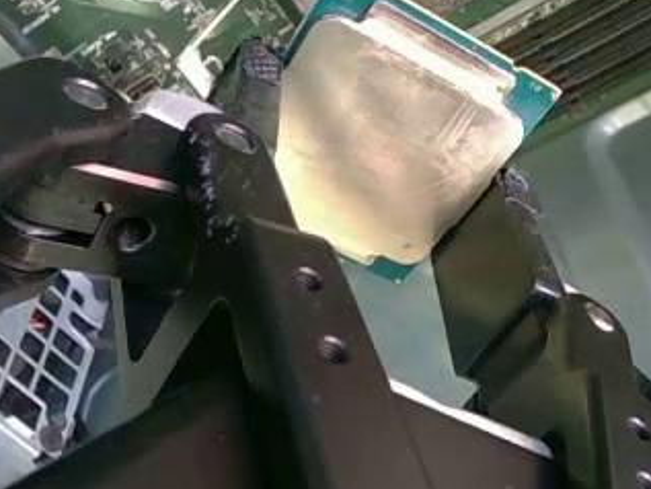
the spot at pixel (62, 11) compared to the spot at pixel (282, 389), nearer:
the spot at pixel (282, 389)
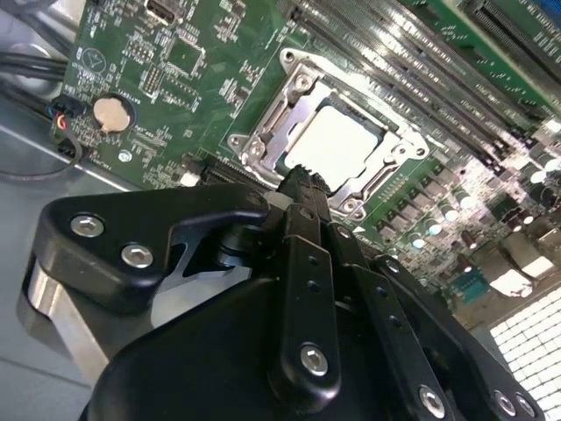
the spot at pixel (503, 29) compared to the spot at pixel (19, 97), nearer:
the spot at pixel (503, 29)
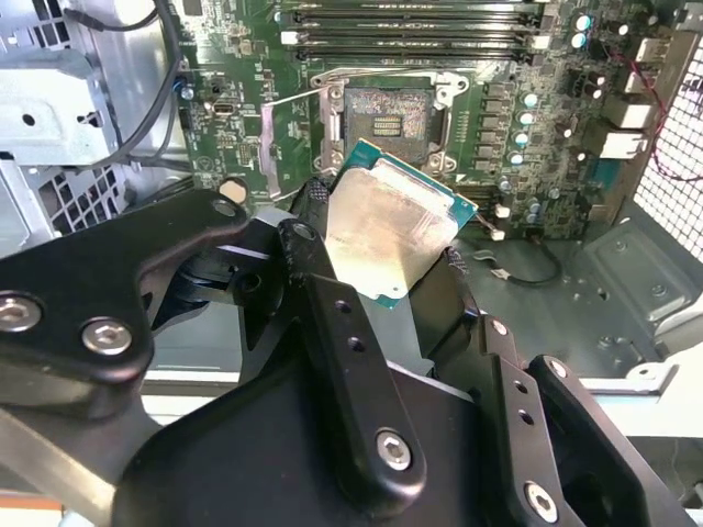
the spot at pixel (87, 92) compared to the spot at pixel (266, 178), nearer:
the spot at pixel (87, 92)
